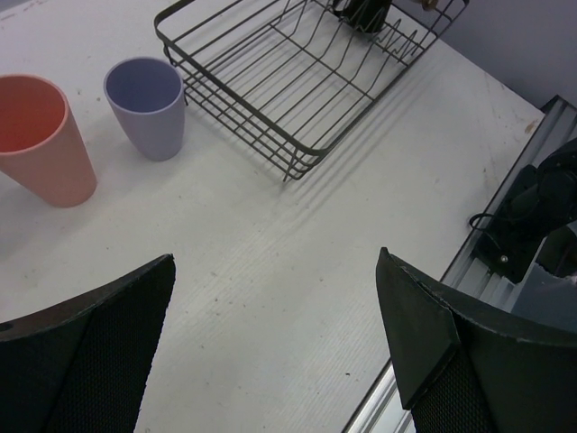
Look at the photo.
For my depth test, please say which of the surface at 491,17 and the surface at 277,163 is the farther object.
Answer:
The surface at 491,17.
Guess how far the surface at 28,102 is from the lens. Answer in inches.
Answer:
Around 12.9 in.
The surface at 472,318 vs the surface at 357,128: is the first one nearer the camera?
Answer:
Yes.
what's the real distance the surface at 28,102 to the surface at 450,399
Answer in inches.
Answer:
Around 16.1 in.
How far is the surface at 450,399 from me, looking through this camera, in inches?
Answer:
Around 3.5 in.
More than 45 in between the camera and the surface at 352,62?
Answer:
No.
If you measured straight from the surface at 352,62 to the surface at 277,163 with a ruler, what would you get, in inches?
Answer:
Around 9.4 in.
